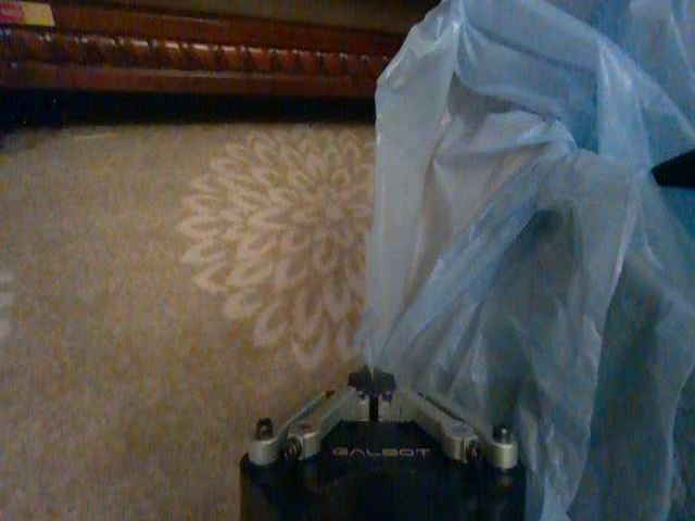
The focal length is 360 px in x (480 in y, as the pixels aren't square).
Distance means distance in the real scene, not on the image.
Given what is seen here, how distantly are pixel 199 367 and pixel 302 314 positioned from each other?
0.124 meters

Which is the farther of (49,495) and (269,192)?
(269,192)

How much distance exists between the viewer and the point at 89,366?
0.348 meters

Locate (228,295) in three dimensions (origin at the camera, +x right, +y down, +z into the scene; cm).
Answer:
(-15.1, 2.8, 43.2)

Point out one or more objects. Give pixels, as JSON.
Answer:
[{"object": "garbage bag", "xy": [509, 250]}]

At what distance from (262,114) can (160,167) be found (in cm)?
22.5

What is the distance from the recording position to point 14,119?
1.815ft

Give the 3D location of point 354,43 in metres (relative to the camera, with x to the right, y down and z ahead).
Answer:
(0.004, -0.285, 0.606)

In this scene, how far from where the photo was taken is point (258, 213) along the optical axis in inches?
20.99

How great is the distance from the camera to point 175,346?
377 mm

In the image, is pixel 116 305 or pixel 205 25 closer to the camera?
pixel 116 305

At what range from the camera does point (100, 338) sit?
36.8cm

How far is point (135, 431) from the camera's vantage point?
0.319m

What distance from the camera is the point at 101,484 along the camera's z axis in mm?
290

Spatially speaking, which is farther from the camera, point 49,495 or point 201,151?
point 201,151

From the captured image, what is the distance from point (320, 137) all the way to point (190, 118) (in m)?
0.241

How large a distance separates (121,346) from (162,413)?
80 millimetres

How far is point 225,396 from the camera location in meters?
0.355
